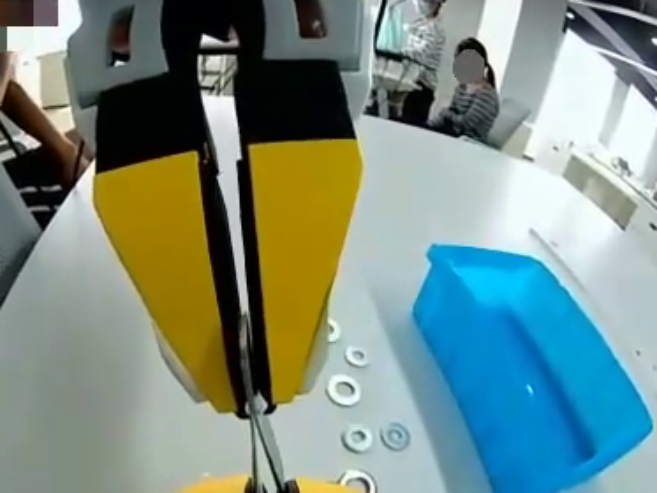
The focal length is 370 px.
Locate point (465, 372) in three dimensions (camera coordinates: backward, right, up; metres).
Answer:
(-0.192, 0.080, -0.067)

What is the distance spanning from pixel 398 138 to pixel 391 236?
410 mm

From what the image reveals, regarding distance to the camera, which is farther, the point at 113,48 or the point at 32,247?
the point at 32,247

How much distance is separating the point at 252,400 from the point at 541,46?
4.74 meters

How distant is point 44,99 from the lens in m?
2.93

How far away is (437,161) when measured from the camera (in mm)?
625

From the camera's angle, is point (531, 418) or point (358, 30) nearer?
point (358, 30)

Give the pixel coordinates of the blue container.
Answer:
(531,374)

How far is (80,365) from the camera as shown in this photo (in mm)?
152

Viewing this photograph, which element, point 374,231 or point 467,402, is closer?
point 467,402

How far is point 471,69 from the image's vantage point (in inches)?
73.50

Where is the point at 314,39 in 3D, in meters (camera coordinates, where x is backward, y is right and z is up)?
(-0.074, -0.001, 0.047)

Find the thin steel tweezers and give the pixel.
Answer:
[256, 419]

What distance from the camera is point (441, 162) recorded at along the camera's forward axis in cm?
62.3

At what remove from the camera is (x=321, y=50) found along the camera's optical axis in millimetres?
73

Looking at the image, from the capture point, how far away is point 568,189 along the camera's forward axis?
0.88 meters

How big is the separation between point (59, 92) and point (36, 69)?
1.694 ft

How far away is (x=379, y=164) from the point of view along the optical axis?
51.4cm

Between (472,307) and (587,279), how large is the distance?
34.7 cm
